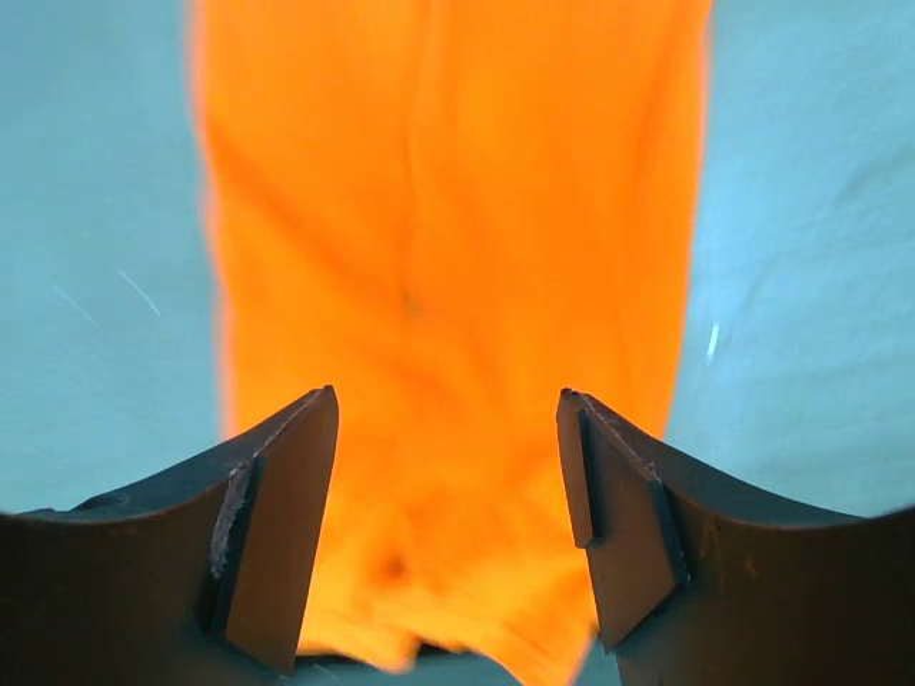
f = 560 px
- Along the tool's pointing axis, how far past the tip is the orange cloth located at (452, 185)? Roughly is fine.
- Still 11 centimeters.
